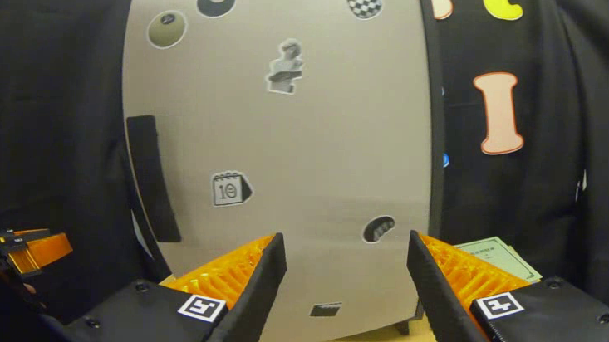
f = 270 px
So how far away from us is point [431, 112] in this picture?
A: 13.9 cm
B: 27.9 cm
B: 27.9 cm
Which sits in front relative to the camera, point [511, 229] or point [552, 190]?
A: point [552, 190]
B: point [511, 229]
A: point [552, 190]
What distance separates point [504, 13] from point [536, 221]?
A: 335.7 cm
B: 215.2 cm
C: 138.0 cm
D: 88.4 cm
D: 88.4 cm
Compare the depth of point [542, 93] and point [509, 235]; which is closer to the camera?
A: point [542, 93]
B: point [509, 235]
A: point [542, 93]
Camera-to-point [504, 13] range?
A: 57.8 cm
B: 140.6 cm
C: 219.2 cm
D: 90.2 cm
A: 57.8 cm
Checking: how far is point [552, 190] from point [431, 112]?
A: 153.1 cm
B: 78.9 cm
B: 78.9 cm
What's the as-the-crow-flies distance from point [509, 235] to point [511, 229]?
A: 2.8 cm
B: 4.2 cm
A: 2.8 cm
